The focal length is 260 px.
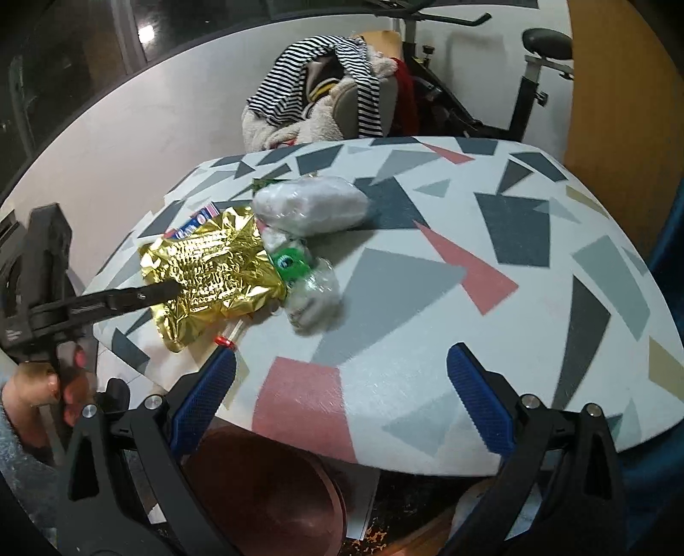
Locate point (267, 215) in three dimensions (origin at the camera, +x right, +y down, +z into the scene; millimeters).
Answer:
(-76, -59, 254)

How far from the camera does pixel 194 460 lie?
0.280 m

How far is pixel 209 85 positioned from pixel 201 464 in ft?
4.305

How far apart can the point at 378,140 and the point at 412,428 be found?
21.56 inches

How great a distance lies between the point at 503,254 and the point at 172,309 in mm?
327

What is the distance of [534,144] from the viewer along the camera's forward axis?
81.9cm

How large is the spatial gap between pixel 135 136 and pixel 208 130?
35.9cm

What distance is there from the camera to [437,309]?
20.8cm

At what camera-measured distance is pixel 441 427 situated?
14.4cm

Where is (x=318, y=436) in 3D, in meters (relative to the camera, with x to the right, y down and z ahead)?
(-0.017, 0.115, 0.160)

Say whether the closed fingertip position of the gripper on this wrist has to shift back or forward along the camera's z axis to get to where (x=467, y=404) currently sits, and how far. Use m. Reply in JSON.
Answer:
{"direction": "back", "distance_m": 0.039}

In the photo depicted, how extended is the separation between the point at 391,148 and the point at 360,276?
35.0 cm

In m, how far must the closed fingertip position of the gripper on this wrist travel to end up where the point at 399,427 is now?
0.078

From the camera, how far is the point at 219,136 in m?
1.006

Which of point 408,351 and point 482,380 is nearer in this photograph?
point 482,380

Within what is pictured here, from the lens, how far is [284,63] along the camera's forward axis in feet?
2.459

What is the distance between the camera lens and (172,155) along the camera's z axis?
36.62 inches

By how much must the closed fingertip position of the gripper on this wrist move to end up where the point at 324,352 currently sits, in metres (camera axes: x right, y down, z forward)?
(-0.016, 0.025, 0.073)

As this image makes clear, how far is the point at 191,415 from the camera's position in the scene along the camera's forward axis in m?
0.068

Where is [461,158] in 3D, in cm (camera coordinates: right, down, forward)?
(21.3, -20.7, 40.3)

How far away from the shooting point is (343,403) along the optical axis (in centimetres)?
17.1

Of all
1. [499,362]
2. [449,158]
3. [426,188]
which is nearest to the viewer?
[499,362]

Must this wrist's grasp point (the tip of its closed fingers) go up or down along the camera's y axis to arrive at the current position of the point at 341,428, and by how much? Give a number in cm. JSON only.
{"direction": "down", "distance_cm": 7.0}

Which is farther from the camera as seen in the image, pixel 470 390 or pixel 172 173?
pixel 172 173

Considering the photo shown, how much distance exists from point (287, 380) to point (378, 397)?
7.2 centimetres

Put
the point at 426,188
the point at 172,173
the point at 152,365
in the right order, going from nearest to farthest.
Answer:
the point at 152,365
the point at 426,188
the point at 172,173
